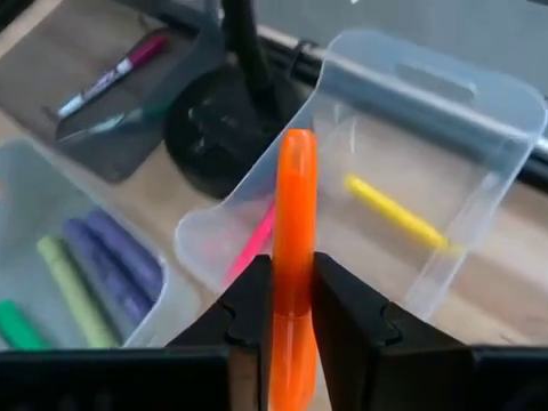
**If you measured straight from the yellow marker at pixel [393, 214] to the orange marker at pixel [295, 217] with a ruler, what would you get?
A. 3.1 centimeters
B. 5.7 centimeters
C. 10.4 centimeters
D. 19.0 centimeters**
D.

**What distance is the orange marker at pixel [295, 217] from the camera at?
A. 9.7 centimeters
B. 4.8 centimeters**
A.

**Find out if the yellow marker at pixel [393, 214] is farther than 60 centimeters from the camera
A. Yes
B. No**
B.

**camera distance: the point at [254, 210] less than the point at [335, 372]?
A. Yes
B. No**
B.

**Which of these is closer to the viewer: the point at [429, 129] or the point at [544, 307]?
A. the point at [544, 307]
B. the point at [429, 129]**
A.

